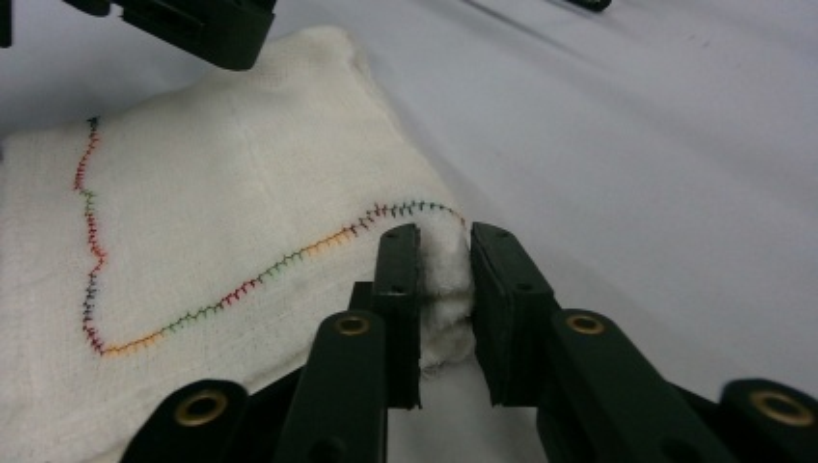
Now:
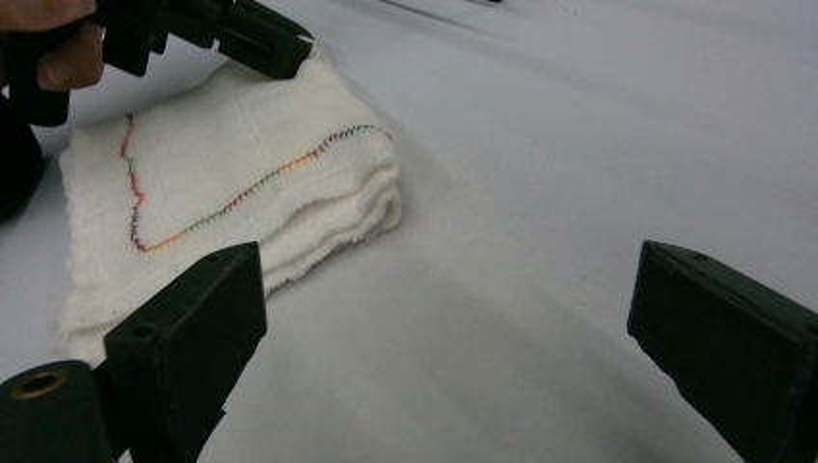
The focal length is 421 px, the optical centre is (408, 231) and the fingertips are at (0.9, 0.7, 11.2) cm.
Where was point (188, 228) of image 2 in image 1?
[166, 326]
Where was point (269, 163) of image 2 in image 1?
[287, 236]
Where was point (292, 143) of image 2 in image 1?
[320, 209]
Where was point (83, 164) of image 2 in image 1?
[21, 190]
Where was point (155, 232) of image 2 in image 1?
[118, 324]
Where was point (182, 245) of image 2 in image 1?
[156, 355]
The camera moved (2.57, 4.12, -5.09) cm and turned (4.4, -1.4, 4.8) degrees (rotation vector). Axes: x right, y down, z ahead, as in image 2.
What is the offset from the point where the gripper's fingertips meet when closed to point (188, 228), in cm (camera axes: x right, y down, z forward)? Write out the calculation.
In image 1: (166, 326)
Lens distortion: small
Without the rotation = (166, 326) rotated by (-4.4, 1.4, -4.8) degrees = (184, 379)
Disparity in y = 379 - 228 = 151 px
Pixels from centre = 379 - 231 = 148 px
Depth = (focal length * move down - pixels from centre * move ahead) / disparity = (421 * 4.12 - 148 * (-5.09)) / 151 = (1734.52 - (-753.32)) / 151 = 2487.84 / 151 = 16.5 cm
Right of the camera = (x - centre x) * depth / focal length = (188 - 408) * 16.5 / 421 = -8.6 cm
Down from the camera = (y - centre y) * depth / focal length = (228 - 231) * 16.5 / 421 = -0.1 cm
Offset = (right, down, depth) - fingertips = (-8.6, -0.1, 16.5) - (0.9, 0.7, 11.2) = (-9.5, -0.8, 5.3) cm
Between the fingers? no
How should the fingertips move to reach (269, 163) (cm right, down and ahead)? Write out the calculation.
In image 1: (287, 236)
Lens distortion: small
Without the rotation = (287, 236) rotated by (-4.4, 1.4, -4.8) degrees = (300, 278)
Disparity in y = 278 - 163 = 115 px
Pixels from centre = 278 - 231 = 47 px
Depth = (focal length * move down - pixels from centre * move ahead) / disparity = (421 * 4.12 - 47 * (-5.09)) / 115 = (1734.52 - (-239.23)) / 115 = 1973.75 / 115 = 17.2 cm
Right of the camera = (x - centre x) * depth / focal length = (269 - 408) * 17.2 / 421 = -5.7 cm
Down from the camera = (y - centre y) * depth / focal length = (163 - 231) * 17.2 / 421 = -2.8 cm
Offset = (right, down, depth) - fingertips = (-5.7, -2.8, 17.2) - (0.9, 0.7, 11.2) = (-6.6, -3.5, 6.0) cm
Between the fingers? no
